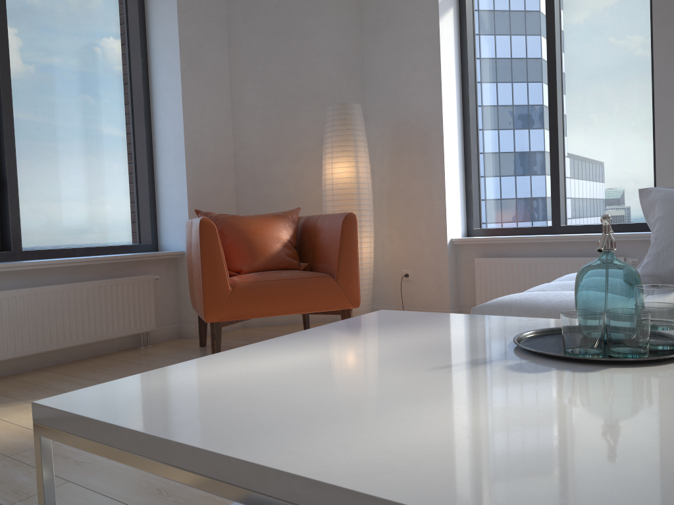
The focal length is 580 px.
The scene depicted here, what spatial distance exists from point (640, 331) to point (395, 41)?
361 centimetres

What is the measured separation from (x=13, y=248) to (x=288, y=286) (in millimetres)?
1628

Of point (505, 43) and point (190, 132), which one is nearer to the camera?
point (190, 132)

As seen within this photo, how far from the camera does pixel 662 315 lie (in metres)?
1.10

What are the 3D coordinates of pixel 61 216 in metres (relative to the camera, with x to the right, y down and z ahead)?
(-1.75, -0.23, 3.71)

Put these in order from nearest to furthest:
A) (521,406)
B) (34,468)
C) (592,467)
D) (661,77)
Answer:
(592,467) → (521,406) → (34,468) → (661,77)

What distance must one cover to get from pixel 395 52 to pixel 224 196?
1.62 meters

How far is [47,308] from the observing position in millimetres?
3198

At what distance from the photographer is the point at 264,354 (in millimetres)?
1233

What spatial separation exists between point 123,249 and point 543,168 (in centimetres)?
296

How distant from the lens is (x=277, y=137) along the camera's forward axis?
4.34 m

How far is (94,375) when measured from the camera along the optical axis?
3022 millimetres

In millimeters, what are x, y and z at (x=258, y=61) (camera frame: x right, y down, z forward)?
(-579, -1406, 4294)

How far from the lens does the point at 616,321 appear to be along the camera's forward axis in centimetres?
105

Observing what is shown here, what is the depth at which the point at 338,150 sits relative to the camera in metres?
3.91

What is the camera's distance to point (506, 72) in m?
4.25

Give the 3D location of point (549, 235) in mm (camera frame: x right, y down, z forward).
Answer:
(1366, -108, 3743)

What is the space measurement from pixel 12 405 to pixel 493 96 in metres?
3.61

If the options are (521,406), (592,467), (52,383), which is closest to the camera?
(592,467)

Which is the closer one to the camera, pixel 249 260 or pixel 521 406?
pixel 521 406

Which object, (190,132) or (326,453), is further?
(190,132)

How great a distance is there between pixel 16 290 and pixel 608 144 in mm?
3698

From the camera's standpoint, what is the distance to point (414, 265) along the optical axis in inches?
167
